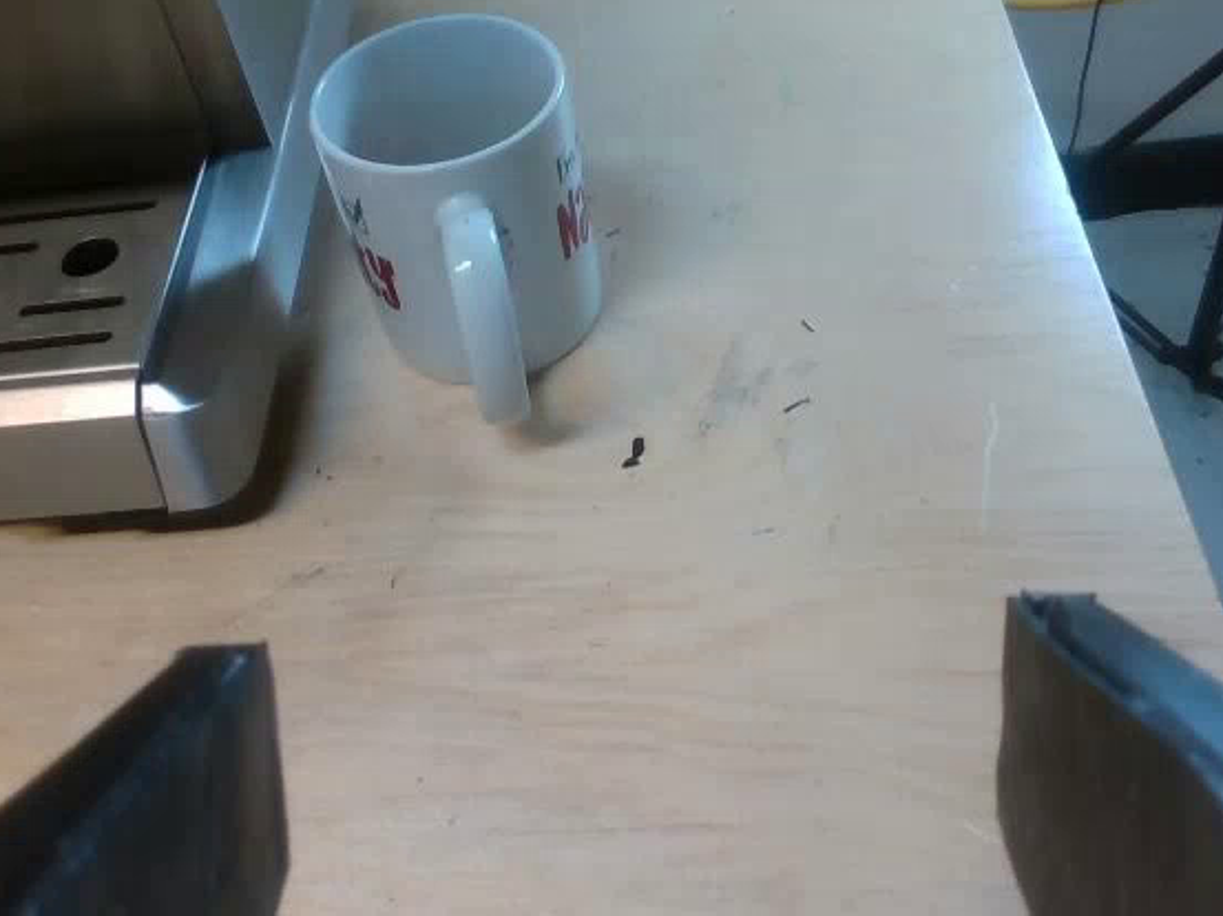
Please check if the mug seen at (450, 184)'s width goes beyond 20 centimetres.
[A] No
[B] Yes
A

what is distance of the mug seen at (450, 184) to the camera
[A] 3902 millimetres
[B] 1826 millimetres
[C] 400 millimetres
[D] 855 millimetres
C

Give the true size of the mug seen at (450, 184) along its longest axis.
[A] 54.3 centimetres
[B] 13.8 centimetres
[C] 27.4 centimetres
B

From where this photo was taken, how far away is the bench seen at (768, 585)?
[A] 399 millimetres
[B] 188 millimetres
A

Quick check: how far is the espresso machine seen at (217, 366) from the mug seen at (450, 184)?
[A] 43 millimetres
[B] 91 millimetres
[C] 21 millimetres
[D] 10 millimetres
B

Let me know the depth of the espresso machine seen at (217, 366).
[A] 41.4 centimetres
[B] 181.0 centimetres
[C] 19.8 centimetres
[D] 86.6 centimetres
A

